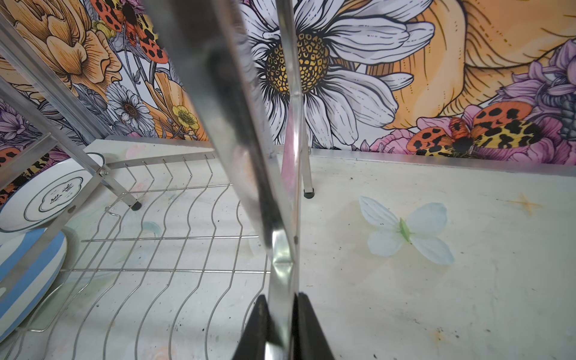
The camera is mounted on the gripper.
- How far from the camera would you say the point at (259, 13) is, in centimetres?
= 27.4
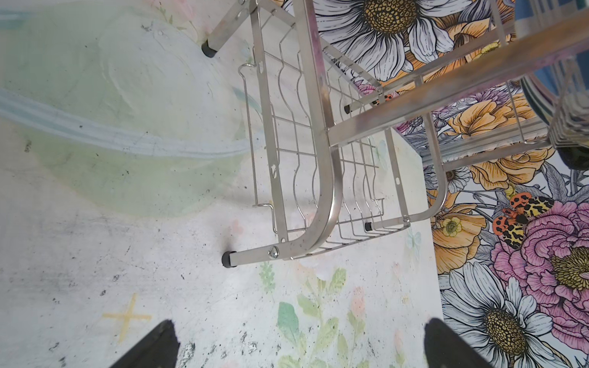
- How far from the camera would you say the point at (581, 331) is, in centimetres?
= 57.4
